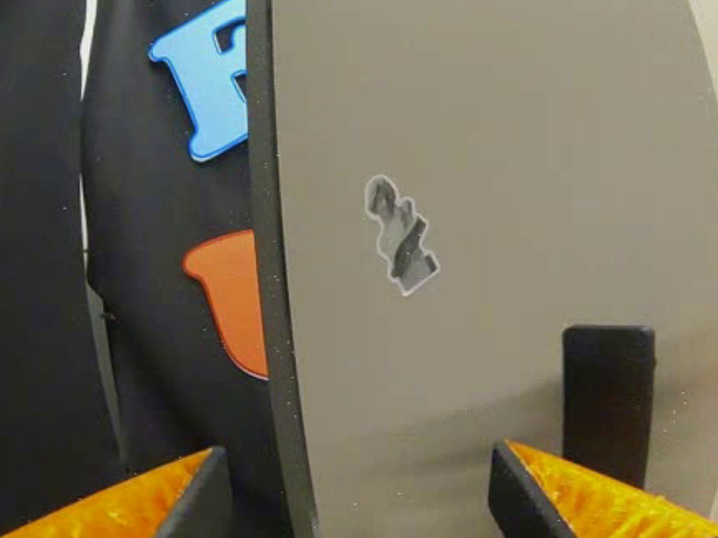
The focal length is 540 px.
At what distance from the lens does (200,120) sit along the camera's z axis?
2.953 feet

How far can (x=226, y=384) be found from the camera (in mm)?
927

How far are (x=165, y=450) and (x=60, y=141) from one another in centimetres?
69.7

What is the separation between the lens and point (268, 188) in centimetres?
31.8

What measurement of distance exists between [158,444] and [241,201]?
57.0 centimetres

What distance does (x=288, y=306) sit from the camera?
1.058 feet

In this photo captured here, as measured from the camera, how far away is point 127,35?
888 millimetres

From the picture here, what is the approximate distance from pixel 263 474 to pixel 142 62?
0.924m

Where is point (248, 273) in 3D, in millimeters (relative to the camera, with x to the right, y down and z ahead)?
(-192, 10, 910)

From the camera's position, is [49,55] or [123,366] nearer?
[49,55]

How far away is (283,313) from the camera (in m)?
0.321

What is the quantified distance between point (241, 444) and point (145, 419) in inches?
8.01

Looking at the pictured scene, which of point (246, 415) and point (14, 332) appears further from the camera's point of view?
point (246, 415)

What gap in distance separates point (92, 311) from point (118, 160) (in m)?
0.330

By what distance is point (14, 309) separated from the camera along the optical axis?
72.7 cm

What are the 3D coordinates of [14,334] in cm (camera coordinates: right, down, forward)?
(-55.3, 13.5, 72.3)

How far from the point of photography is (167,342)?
3.050 feet

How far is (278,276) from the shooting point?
32.0 cm

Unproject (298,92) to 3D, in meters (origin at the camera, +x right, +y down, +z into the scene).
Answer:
(-0.037, -0.122, 0.306)

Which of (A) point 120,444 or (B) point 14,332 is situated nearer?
(B) point 14,332

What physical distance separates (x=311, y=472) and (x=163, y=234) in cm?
70.9
